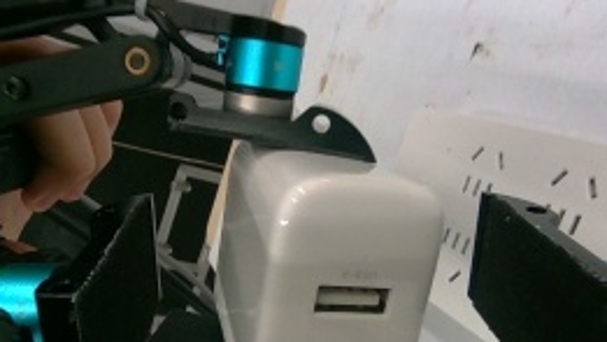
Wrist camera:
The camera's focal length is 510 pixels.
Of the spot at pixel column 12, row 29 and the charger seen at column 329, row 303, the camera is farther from the spot at pixel column 12, row 29.
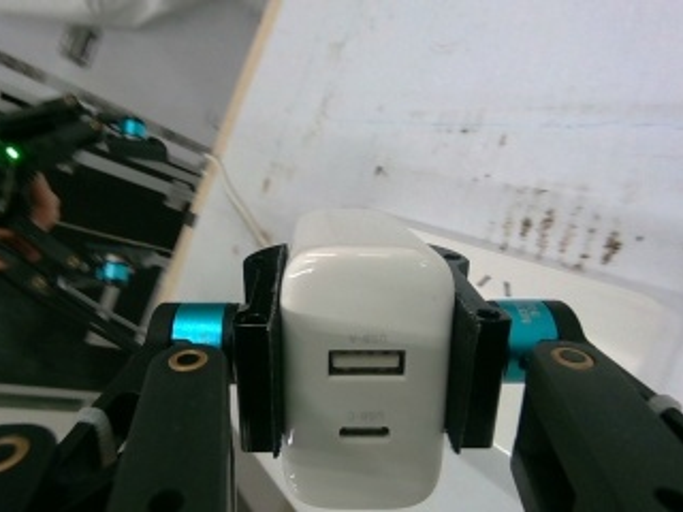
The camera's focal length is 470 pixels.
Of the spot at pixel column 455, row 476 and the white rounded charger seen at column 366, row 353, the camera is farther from the spot at pixel column 455, row 476.
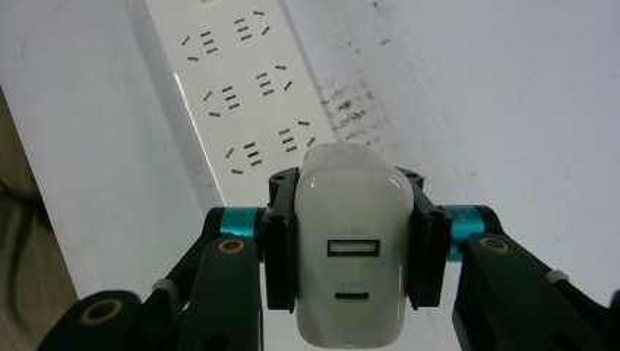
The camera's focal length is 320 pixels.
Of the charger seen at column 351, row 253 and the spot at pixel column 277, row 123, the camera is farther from the spot at pixel column 277, row 123.
